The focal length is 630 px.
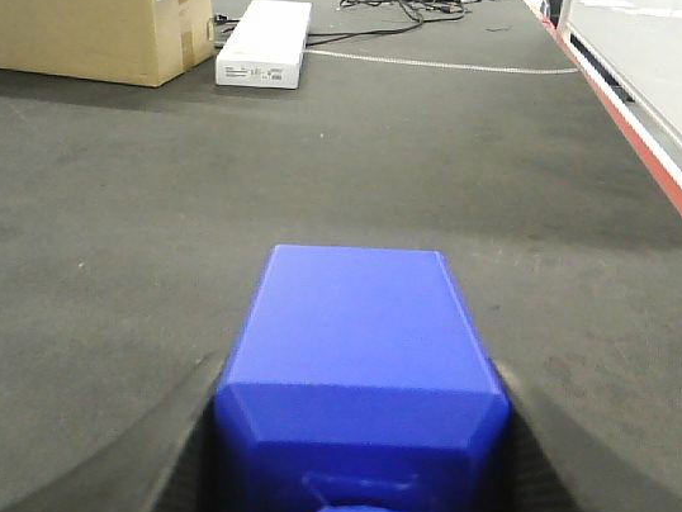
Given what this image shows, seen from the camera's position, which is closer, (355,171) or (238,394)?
(238,394)

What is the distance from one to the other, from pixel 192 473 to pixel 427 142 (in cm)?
84.8

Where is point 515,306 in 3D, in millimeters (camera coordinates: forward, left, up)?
(561, -157, -45)

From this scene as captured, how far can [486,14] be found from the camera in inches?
72.16

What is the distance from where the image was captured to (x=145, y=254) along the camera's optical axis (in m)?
0.61

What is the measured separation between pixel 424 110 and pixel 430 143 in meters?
0.15

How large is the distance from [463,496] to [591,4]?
1598 millimetres

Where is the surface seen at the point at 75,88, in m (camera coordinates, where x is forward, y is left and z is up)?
(1.036, 0.430, 0.273)

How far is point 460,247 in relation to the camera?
647 mm

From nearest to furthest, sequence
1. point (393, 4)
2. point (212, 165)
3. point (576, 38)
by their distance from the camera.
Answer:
point (212, 165), point (576, 38), point (393, 4)

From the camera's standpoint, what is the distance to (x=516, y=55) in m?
1.40

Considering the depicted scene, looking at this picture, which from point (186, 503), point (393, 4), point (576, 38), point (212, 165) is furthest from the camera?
point (393, 4)

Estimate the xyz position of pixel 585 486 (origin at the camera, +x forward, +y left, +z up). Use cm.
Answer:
(7.8, -3.0, -2.9)

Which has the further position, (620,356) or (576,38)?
(576,38)

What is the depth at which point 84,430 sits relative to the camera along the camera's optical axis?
41.9 cm

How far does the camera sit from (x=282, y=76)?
1081 millimetres

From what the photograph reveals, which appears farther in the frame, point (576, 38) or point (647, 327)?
point (576, 38)

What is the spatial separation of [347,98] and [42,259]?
618 mm

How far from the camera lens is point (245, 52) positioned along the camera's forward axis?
111.2 cm

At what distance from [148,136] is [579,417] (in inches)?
26.34

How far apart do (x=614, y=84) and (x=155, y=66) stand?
865mm

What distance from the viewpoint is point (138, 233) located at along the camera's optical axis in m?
0.64

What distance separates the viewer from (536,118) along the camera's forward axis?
102.1 cm
